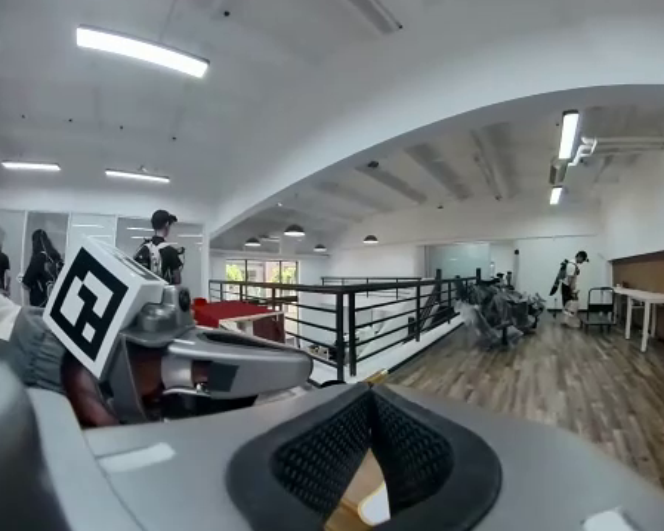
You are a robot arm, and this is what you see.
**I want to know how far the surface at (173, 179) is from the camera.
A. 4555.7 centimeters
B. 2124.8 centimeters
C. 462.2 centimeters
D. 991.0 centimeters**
C

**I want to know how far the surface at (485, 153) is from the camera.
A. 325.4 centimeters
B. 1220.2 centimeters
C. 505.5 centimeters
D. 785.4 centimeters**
A

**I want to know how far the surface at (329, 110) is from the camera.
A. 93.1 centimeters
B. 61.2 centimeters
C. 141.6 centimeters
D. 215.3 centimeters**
D

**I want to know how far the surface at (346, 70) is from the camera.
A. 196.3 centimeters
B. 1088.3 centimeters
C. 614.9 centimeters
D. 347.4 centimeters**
A

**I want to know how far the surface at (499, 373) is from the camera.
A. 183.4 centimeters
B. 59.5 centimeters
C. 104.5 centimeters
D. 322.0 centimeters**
A

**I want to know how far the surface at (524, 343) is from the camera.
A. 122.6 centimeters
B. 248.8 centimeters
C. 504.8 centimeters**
B

